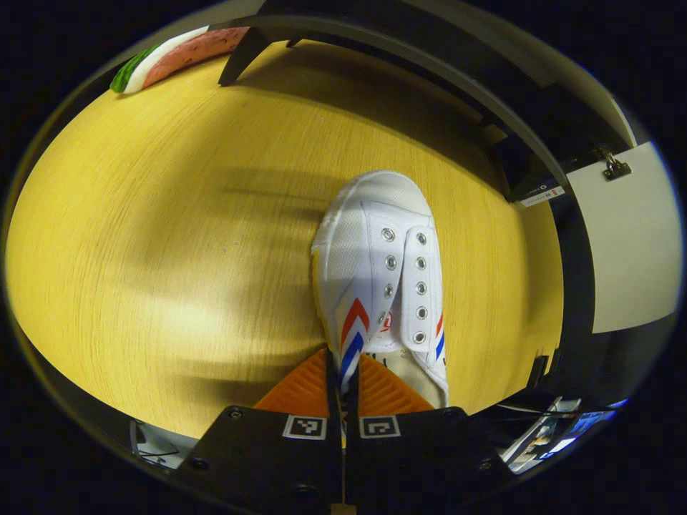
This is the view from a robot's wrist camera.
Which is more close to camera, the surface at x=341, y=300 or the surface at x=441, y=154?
the surface at x=341, y=300
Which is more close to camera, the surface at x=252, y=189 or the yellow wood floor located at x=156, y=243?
the yellow wood floor located at x=156, y=243
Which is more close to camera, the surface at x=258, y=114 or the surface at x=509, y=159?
the surface at x=258, y=114
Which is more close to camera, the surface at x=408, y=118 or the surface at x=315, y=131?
the surface at x=315, y=131
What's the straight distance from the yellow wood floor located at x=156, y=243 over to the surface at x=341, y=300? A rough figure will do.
roughly 0.13 m
